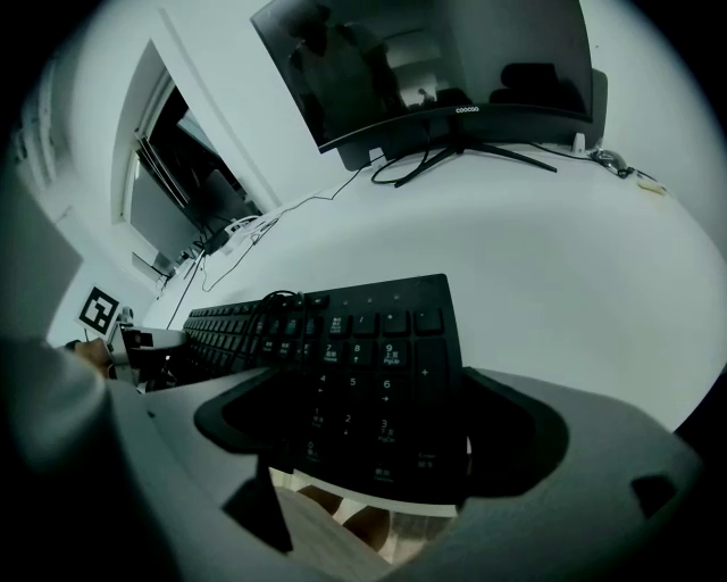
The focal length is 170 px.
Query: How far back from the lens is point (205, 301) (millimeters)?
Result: 342 mm
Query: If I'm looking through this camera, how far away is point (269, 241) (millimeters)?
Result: 379 mm
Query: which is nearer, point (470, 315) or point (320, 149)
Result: Point (470, 315)
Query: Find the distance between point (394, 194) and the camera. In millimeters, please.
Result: 287 mm
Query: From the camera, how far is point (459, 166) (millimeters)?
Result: 280 mm
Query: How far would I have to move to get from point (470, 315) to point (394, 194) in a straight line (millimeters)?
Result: 251 mm
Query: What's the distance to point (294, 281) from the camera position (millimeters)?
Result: 235 mm
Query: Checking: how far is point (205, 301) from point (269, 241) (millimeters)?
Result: 232 mm
